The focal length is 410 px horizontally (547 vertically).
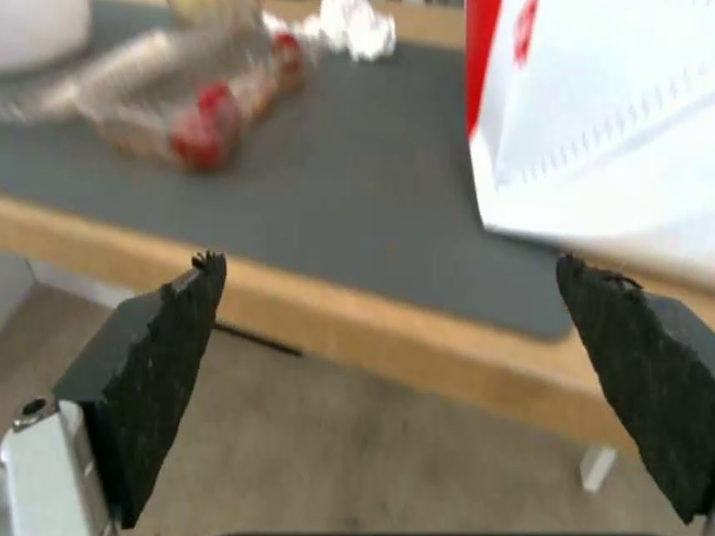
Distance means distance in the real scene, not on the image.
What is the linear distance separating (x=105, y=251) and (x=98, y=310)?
136.3 centimetres

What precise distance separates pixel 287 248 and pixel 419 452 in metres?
0.987

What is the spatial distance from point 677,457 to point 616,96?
141 millimetres

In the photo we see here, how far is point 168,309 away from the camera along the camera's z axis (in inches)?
3.57

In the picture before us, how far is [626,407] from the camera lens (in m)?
0.096

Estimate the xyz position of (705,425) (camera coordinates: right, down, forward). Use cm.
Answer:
(6.6, 2.2, 7.5)

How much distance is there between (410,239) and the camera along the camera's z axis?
0.719 feet

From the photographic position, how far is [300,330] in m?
0.192

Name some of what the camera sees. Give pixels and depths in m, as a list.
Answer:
- tray [185,85]: 0.330 m
- takeout bag [626,102]: 0.179 m

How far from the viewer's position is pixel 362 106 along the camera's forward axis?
1.118 feet

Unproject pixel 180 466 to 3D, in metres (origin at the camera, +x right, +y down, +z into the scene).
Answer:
(-0.456, 0.384, 1.046)

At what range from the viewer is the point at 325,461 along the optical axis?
3.517 feet

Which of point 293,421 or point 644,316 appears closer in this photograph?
point 644,316

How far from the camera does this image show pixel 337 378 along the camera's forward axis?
48.66 inches

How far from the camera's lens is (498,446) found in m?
1.120

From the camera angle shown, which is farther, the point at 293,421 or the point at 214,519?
the point at 293,421

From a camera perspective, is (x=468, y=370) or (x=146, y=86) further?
(x=146, y=86)

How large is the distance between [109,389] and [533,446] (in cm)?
123.9
